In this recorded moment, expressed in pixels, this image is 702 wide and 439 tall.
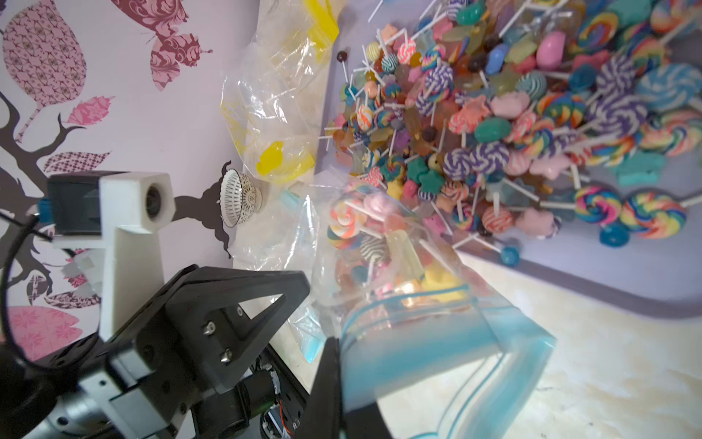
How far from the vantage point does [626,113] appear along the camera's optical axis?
0.500 feet

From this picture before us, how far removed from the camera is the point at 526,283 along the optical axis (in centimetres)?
21.1

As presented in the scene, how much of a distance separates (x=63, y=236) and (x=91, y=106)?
1.599ft

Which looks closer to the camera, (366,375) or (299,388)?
(366,375)

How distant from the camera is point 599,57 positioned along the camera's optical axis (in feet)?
0.53

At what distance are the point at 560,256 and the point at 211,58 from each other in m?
0.70

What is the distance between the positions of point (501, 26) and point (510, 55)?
4.2cm

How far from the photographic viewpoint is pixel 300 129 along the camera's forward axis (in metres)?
0.42

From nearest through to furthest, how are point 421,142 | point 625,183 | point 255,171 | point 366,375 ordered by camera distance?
point 366,375 < point 625,183 < point 421,142 < point 255,171

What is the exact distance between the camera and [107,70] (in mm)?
456

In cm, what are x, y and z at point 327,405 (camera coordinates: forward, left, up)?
(6.3, 0.4, -4.6)

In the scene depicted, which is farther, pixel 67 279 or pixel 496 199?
pixel 67 279

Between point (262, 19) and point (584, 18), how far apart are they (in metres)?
0.60

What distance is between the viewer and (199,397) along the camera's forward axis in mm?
156

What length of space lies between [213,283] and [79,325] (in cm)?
60.3

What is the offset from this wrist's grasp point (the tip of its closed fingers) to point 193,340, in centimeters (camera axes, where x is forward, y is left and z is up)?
(5.3, 9.1, -2.1)

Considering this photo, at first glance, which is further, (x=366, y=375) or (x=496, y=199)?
(x=496, y=199)

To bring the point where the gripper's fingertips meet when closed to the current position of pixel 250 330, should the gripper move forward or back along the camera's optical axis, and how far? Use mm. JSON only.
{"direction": "forward", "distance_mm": 76}

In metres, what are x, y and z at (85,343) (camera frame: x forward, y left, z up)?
(0.154, 0.163, -0.077)

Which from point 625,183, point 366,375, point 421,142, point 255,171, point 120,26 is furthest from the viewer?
point 120,26

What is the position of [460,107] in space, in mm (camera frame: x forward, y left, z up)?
(211, -100, 84)

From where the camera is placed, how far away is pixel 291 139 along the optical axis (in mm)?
407

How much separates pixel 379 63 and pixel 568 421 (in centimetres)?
36.9

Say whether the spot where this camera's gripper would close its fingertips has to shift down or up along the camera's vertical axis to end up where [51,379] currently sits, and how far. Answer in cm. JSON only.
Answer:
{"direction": "down", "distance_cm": 4.0}

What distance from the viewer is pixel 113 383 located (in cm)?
12.0

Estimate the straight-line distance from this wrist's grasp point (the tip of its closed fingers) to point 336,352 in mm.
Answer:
15

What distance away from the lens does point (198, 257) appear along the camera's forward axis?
0.64 m
